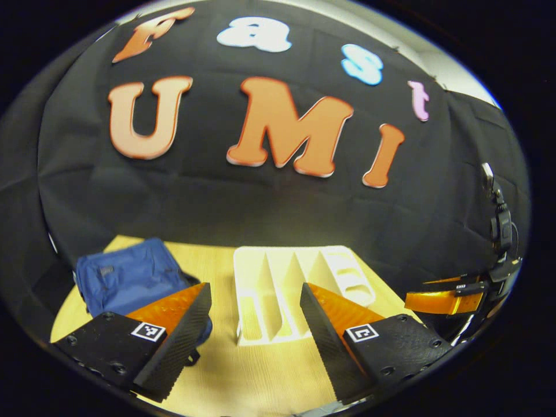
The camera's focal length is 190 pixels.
Does the surface at (169, 189) sit beyond the 390 millimeters mark from the camera?
Options: No | Yes
Answer: Yes
Which is the closer of the two, the surface at (242, 91) or the surface at (358, 240)?
Options: the surface at (358, 240) | the surface at (242, 91)
Answer: the surface at (242, 91)
How far does the camera sit from the surface at (157, 251)?
Options: 873 millimeters | 431 millimeters | 1766 millimeters
Answer: 431 millimeters
Please verify whether the lens is less than 1000 millimeters from the surface at (174, 181).
Options: No | Yes
Answer: Yes
Depth reading at the surface at (335, 263)?
Options: 324 millimeters | 469 millimeters | 677 millimeters | 224 millimeters
Answer: 469 millimeters
Give me the range from the camera to the surface at (185, 313).
Options: 245 millimeters | 91 millimeters | 150 millimeters
Answer: 91 millimeters
